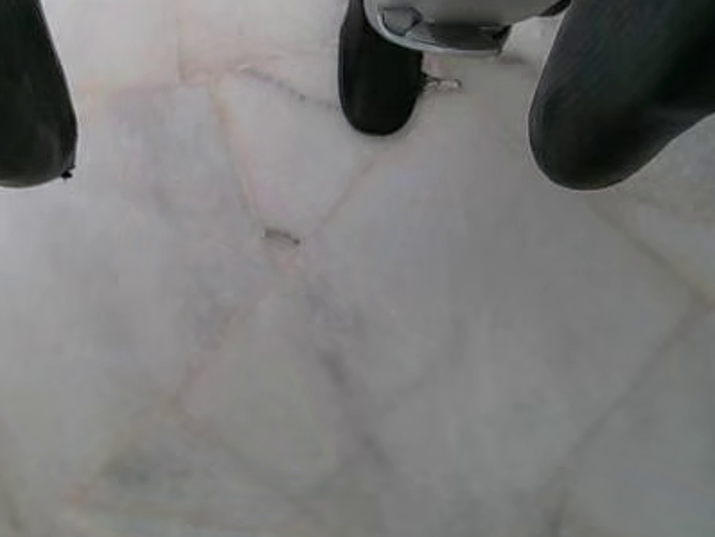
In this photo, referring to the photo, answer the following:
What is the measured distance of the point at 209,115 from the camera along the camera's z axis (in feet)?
2.045

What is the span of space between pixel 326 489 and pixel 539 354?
0.233 meters

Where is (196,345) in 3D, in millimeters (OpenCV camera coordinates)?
(-148, 71, 650)

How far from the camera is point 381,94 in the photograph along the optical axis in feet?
1.954

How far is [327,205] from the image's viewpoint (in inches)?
25.25

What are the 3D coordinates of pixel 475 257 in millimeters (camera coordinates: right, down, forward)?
(104, -11, 656)

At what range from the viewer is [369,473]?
676mm

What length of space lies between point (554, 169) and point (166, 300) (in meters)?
0.572

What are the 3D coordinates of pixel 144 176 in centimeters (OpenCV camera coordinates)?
(-19.4, -8.3, 62.9)

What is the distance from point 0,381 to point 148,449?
15.2 centimetres

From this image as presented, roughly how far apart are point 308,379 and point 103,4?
387 millimetres

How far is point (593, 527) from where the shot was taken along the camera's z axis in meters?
0.701

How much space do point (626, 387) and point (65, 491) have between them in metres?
0.529

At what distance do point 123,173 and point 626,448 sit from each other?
0.528 metres

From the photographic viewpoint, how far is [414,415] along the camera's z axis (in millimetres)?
673

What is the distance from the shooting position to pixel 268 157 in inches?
24.90

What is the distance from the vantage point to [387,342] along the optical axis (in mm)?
662

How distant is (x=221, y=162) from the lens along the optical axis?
0.630 metres
